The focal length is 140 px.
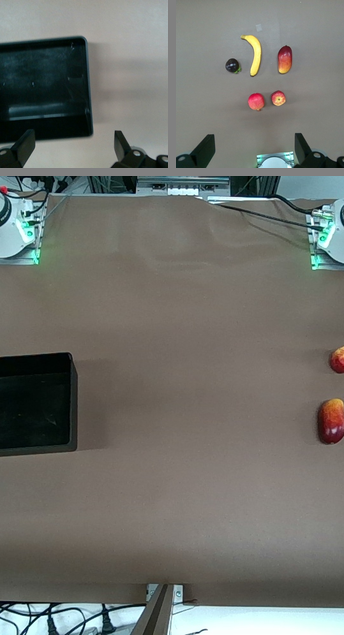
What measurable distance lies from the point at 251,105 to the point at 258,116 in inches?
4.10

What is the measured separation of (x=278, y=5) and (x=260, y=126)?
0.58m

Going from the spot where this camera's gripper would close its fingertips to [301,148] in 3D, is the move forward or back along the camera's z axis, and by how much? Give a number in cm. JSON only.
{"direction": "back", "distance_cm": 4.5}

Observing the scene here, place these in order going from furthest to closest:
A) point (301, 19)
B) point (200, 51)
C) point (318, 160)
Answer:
point (200, 51) > point (301, 19) > point (318, 160)

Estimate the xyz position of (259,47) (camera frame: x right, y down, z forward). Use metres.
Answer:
(-0.001, -0.162, 0.602)

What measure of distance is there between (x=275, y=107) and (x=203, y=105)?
1.194 ft

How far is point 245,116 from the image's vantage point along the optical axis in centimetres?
68.8

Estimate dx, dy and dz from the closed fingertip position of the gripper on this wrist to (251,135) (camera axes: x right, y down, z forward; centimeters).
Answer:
(-3.8, 20.5, 54.1)

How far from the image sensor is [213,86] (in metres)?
0.67

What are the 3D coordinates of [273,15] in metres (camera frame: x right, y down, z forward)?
(0.059, -0.304, 0.606)

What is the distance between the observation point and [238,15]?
24.07 inches

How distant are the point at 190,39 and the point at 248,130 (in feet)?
1.71

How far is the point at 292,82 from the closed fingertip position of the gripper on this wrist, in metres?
0.52

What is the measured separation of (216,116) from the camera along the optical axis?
0.69m

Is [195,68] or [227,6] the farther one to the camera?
[195,68]

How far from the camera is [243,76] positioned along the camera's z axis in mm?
656

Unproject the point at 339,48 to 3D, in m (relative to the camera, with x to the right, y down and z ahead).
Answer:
(0.369, -0.167, 0.615)

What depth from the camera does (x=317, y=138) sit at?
693mm

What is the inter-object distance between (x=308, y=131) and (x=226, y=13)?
696 mm

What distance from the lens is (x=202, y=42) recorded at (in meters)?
0.64

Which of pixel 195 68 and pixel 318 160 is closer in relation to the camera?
pixel 318 160

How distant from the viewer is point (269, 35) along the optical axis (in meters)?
0.62

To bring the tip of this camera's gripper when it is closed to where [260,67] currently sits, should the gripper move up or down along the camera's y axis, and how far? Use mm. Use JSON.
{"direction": "up", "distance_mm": 144}

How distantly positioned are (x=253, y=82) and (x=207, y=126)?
0.34m

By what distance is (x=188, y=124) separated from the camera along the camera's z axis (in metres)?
0.71

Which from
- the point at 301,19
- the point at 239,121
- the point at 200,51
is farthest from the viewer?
the point at 239,121
